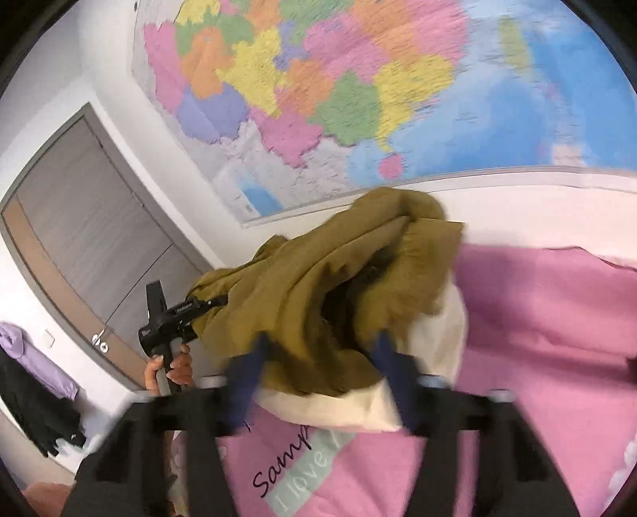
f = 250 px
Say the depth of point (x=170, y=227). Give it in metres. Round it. 1.18 metres
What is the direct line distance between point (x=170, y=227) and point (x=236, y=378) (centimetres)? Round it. 138 centimetres
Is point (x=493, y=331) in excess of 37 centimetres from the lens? No
